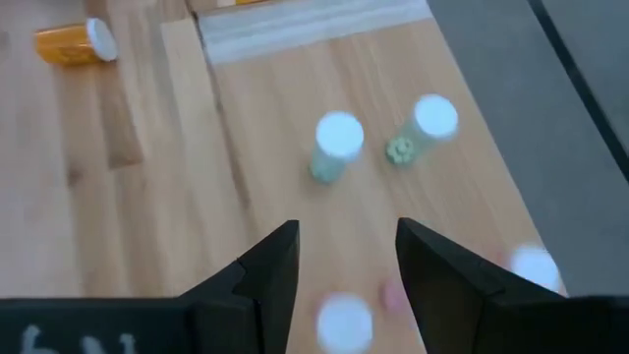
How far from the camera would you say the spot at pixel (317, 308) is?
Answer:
20 centimetres
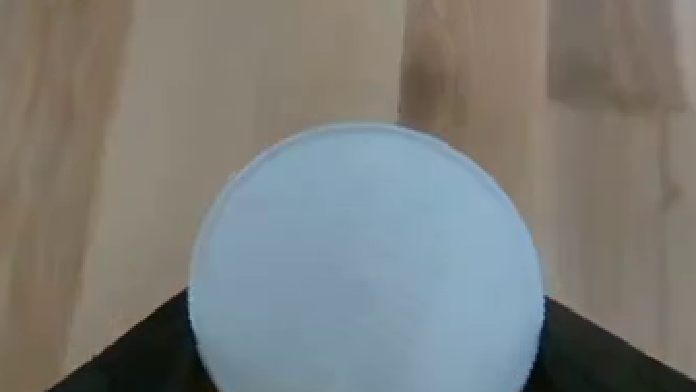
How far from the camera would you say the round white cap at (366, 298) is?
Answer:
8 centimetres
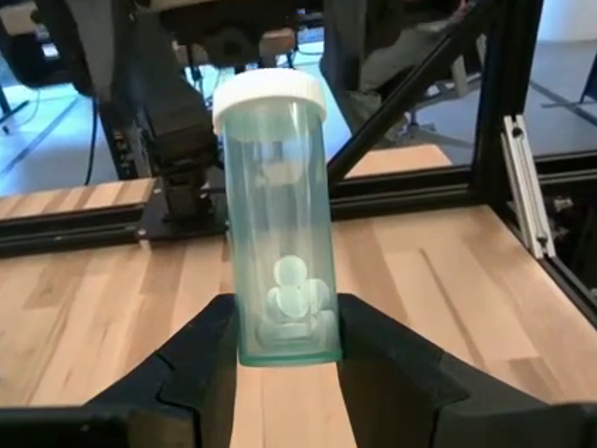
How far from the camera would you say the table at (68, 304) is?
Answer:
47 centimetres
